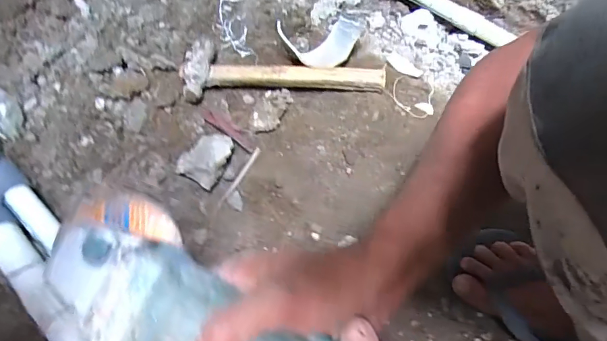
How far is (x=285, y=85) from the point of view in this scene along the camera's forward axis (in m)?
0.681

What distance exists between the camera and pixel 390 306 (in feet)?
0.900

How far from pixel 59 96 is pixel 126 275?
55.5cm

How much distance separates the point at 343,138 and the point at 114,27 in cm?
44.2

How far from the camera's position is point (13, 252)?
1.743ft

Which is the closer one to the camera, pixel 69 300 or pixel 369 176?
pixel 69 300

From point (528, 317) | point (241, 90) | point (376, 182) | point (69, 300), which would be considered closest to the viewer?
point (69, 300)

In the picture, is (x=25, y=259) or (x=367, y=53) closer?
(x=25, y=259)

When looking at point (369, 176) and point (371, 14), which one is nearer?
point (369, 176)

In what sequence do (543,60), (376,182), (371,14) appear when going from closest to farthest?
1. (543,60)
2. (376,182)
3. (371,14)

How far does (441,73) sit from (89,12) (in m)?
0.632

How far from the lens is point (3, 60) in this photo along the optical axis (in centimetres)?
73.0

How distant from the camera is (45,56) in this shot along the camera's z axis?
73.8 centimetres

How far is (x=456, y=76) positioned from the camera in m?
0.698

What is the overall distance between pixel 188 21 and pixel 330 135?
1.124ft

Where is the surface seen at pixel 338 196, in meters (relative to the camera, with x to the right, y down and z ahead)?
(0.049, 0.036, 0.599)

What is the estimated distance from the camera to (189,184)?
62.7cm

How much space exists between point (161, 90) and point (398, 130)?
0.370 meters

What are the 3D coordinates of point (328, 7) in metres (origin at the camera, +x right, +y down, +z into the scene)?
(0.045, -0.297, 0.787)

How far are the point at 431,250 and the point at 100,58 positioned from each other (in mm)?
640

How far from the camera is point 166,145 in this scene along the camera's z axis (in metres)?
0.643

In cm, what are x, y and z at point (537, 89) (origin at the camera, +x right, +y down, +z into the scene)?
(10.1, -3.5, 18.6)

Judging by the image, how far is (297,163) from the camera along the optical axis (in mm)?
627
